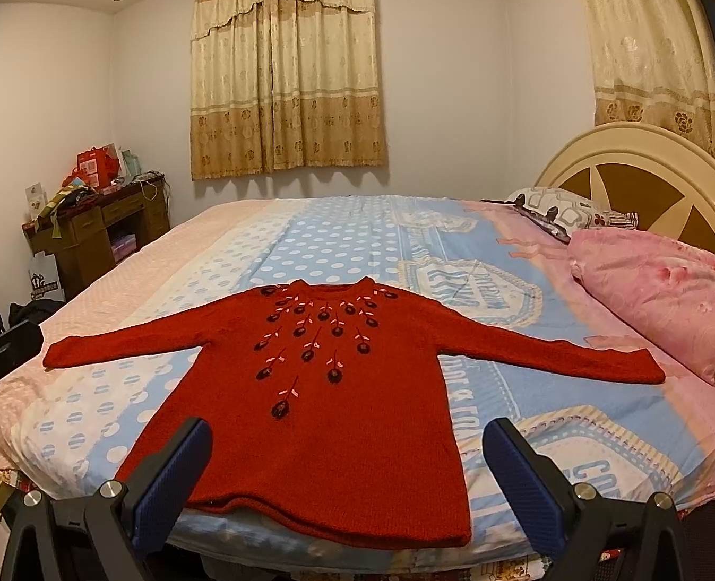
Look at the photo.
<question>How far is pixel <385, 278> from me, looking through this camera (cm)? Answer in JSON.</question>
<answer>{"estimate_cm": 73.1}</answer>
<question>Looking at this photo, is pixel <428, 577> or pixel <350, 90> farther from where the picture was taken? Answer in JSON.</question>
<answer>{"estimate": "pixel <350, 90>"}</answer>
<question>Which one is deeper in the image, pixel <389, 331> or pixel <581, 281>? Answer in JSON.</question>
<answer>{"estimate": "pixel <581, 281>"}</answer>
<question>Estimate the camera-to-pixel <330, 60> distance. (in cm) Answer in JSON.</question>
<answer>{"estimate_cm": 193.0}</answer>
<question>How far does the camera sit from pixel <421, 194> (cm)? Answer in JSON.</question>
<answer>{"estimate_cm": 238.6}</answer>
